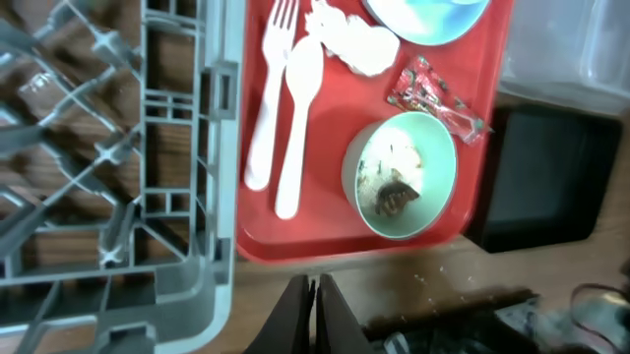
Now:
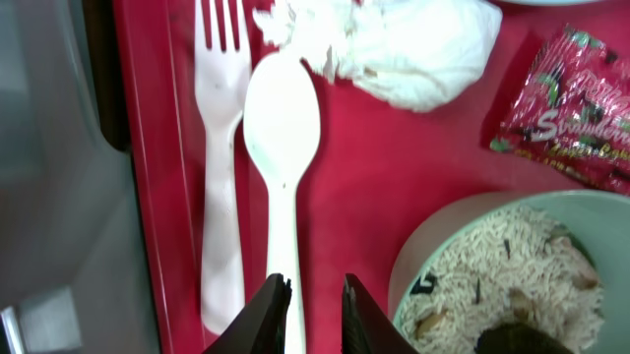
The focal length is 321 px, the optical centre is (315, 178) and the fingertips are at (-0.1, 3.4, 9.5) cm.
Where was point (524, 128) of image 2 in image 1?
[400, 93]
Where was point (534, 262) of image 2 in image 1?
[401, 155]
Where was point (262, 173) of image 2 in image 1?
[294, 95]
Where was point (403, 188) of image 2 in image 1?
[351, 114]
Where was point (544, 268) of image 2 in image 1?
[404, 159]
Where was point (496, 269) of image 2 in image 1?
[387, 158]
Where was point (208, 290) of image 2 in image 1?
[254, 159]
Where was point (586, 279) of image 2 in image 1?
[417, 164]
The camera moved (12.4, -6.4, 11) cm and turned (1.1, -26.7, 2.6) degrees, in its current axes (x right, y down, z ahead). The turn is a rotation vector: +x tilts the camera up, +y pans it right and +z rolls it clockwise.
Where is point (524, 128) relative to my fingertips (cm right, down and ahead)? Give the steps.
In image 1: (400, 93)
Lens distortion: small
With the camera's turn undone = (400, 93) rotated by (-1.1, 26.7, -2.6) degrees = (592, 68)
Shift in x = 592 − 524 = 68 px
Pixels from centre = 592 − 315 = 277 px
Depth = (focal length × move right − pixels from centre × move ahead) ÷ shift = (321 × 12.4 − 277 × 11) ÷ 68 = (3980.4 − 3047) ÷ 68 = 933.4 ÷ 68 = 13.7 cm
Right of the camera = (x − centre x) × depth ÷ focal length = (524 − 315) × 13.7 ÷ 321 = 8.9 cm
Down from the camera = (y − centre y) × depth ÷ focal length = (128 − 178) × 13.7 ÷ 321 = -2.1 cm
Offset = (right, down, depth) − fingertips = (8.9, -2.1, 13.7) − (-0.1, 3.4, 9.5) = (9.0, -5.5, 4.2) cm
If I closed now, would that point be between the fingertips? no
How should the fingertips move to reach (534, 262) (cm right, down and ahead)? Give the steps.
In image 1: (401, 155)
Lens distortion: small
With the camera's turn undone = (401, 155) rotated by (-1.1, 26.7, -2.6) degrees = (599, 146)
Shift in y = 146 − 262 = -116 px
Pixels from centre = 146 − 178 = -32 px
Depth = (focal length × move down − pixels from centre × move ahead) ÷ shift = (321 × (-6.4) − (-32) × 11) ÷ (-116) = (-2054.4 − (-352)) ÷ (-116) = -1702.4 ÷ (-116) = 14.7 cm
Right of the camera = (x − centre x) × depth ÷ focal length = (534 − 315) × 14.7 ÷ 321 = 10.0 cm
Down from the camera = (y − centre y) × depth ÷ focal length = (262 − 178) × 14.7 ÷ 321 = 3.8 cm
Offset = (right, down, depth) − fingertips = (10.0, 3.8, 14.7) − (-0.1, 3.4, 9.5) = (10.1, 0.4, 5.2) cm
If I closed now, would that point be between the fingertips? no
